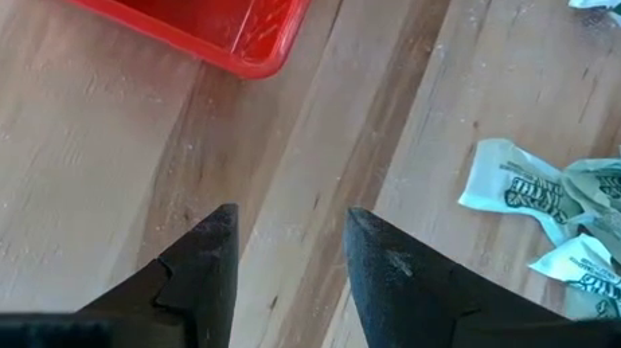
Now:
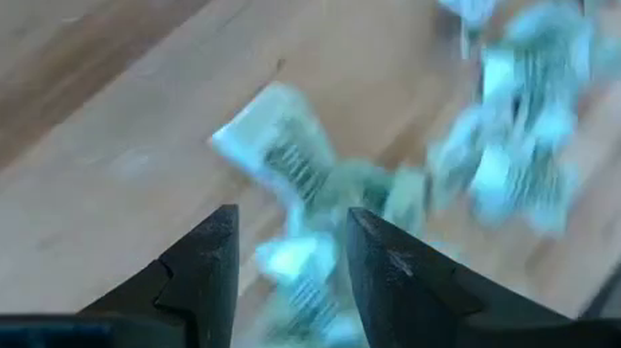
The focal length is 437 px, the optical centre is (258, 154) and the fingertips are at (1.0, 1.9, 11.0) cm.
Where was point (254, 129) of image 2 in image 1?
[485, 182]
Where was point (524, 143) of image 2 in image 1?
out of view
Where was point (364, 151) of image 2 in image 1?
[579, 150]
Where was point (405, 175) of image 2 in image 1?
out of view
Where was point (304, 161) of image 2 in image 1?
[535, 185]
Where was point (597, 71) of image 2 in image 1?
out of view
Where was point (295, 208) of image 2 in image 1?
[546, 222]
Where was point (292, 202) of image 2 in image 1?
[541, 218]
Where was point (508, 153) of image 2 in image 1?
out of view
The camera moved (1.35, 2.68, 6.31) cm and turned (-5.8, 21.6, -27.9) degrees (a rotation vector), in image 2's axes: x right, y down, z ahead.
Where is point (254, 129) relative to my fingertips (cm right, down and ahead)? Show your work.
In image 1: (485, 182)
Lens distortion: small
Corrected for the turn = (485, 182) rotated by (5.8, -21.6, 27.9) degrees = (283, 193)
Disparity in y = 193 - 129 = 64 px
Pixels from centre = 193 - 154 = 39 px
Depth = (focal length * move down - pixels from centre * move ahead) / disparity = (437 * 2.68 - 39 * 6.31) / 64 = (1171.16 - 246.09) / 64 = 925.07 / 64 = 14.5 cm
Right of the camera = (x - centre x) * depth / focal length = (254 - 258) * 14.5 / 437 = -0.1 cm
Down from the camera = (y - centre y) * depth / focal length = (129 - 154) * 14.5 / 437 = -0.8 cm
From the fingertips = (right, down, depth) - fingertips = (-0.1, -0.8, 14.5) - (1.0, 1.9, 11.0) = (-1.1, -2.7, 3.5) cm
If I closed now, would that point be between the fingertips? no
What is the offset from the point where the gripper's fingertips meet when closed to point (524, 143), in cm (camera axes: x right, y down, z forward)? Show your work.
In image 1: out of view, so can't triangulate
Depth by eye ~ 20.8 cm
Right of the camera ~ 12.8 cm
Down from the camera ~ -0.6 cm
From the fingertips = (right, down, depth) - fingertips = (12.8, -0.6, 20.8) - (1.0, 1.9, 11.0) = (11.8, -2.5, 9.8) cm
If I closed now, would that point be between the fingertips? no
